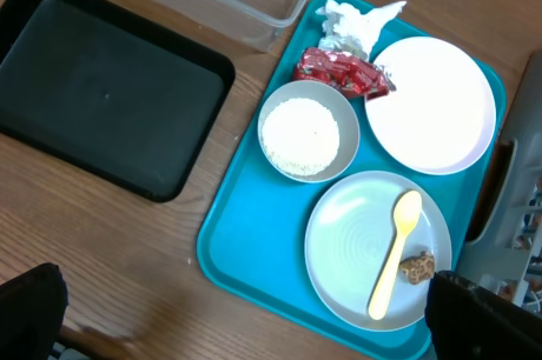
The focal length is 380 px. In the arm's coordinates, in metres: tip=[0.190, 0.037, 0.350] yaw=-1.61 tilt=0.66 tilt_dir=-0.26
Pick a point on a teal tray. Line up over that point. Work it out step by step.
Teal tray: pixel (250, 244)
Spot straight below the gripper: (193, 235)
Gap right in the picture: about 0.066 m
Gap up in the picture: about -0.009 m
Picture right, in the arm's axes = (cos(yaw), sin(yaw)) = (cos(-1.61), sin(-1.61)) = (-0.039, -0.999)
Picture up, in the arm's axes = (-sin(yaw), cos(yaw)) = (0.999, -0.039)
Move = gap right * picture right + gap up * picture up = 0.066 * (-0.039, -0.999) + (-0.009) * (0.999, -0.039) = (-0.012, -0.066) m
Target = tip + move = (0.190, 0.037) + (-0.012, -0.066) = (0.178, -0.029) m
Length of the move = sqrt((-0.012)^2 + (-0.066)^2) = 0.067 m
Lined up to begin with (within 0.02 m)? 0.067 >= 0.02, so no
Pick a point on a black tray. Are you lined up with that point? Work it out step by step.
Black tray: pixel (79, 78)
Spot straight below the gripper: (193, 235)
Gap right in the picture: about -0.142 m
Gap up in the picture: about 0.184 m
Picture right, in the arm's axes = (cos(yaw), sin(yaw)) = (cos(-1.61), sin(-1.61)) = (-0.039, -0.999)
Picture up, in the arm's axes = (-sin(yaw), cos(yaw)) = (0.999, -0.039)
Move = gap right * picture right + gap up * picture up = -0.142 * (-0.039, -0.999) + 0.184 * (0.999, -0.039) = (0.189, 0.135) m
Target = tip + move = (0.190, 0.037) + (0.189, 0.135) = (0.379, 0.172) m
Length of the move = sqrt(0.189^2 + 0.135^2) = 0.232 m
Lined up (within 0.02 m)? 0.232 >= 0.02, so no
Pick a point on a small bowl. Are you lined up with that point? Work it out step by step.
Small bowl: pixel (310, 90)
Spot straight below the gripper: (193, 235)
Gap right in the picture: about 0.131 m
Gap up in the picture: about 0.172 m
Picture right, in the arm's axes = (cos(yaw), sin(yaw)) = (cos(-1.61), sin(-1.61)) = (-0.039, -0.999)
Picture up, in the arm's axes = (-sin(yaw), cos(yaw)) = (0.999, -0.039)
Move = gap right * picture right + gap up * picture up = 0.131 * (-0.039, -0.999) + 0.172 * (0.999, -0.039) = (0.167, -0.138) m
Target = tip + move = (0.190, 0.037) + (0.167, -0.138) = (0.357, -0.101) m
Length of the move = sqrt(0.167^2 + (-0.138)^2) = 0.217 m
Lined up (within 0.02 m)? 0.217 >= 0.02, so no
